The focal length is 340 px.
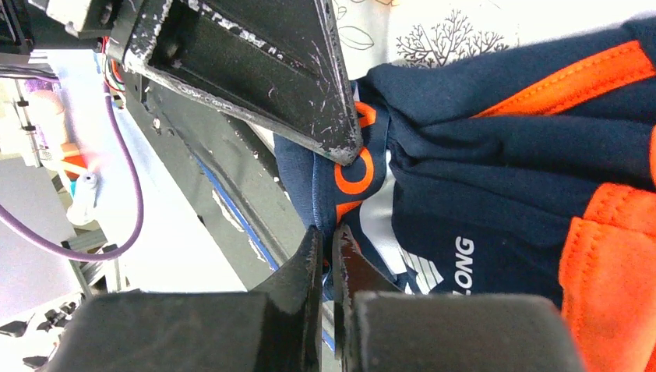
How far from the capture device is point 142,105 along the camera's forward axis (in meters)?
0.33

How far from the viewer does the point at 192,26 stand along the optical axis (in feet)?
0.33

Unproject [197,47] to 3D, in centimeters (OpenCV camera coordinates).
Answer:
(-4.1, -4.3, 10.5)

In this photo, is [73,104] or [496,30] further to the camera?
[73,104]

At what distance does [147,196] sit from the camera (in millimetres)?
419

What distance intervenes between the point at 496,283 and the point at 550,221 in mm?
27

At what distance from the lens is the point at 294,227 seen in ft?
0.71

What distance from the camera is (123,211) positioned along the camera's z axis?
0.54 m

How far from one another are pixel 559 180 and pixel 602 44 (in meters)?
0.04

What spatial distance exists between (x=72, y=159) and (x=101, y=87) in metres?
0.32

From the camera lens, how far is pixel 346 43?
0.15m

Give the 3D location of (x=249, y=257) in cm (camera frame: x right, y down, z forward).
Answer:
(-6.2, 5.6, 26.5)

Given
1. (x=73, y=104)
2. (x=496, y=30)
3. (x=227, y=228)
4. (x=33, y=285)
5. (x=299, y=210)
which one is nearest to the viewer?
(x=496, y=30)

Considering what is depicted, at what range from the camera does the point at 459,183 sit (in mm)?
101

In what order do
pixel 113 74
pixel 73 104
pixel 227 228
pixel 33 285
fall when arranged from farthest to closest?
pixel 33 285 > pixel 73 104 > pixel 113 74 > pixel 227 228

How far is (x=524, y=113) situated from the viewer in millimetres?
92

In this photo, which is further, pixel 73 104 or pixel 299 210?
pixel 73 104

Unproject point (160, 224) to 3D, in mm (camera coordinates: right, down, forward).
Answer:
(-208, 48, 417)

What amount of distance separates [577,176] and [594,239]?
18 mm

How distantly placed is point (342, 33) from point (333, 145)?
57mm

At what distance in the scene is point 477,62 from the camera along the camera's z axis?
100 mm

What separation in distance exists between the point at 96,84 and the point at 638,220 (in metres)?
0.54

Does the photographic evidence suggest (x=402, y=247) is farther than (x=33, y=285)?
No
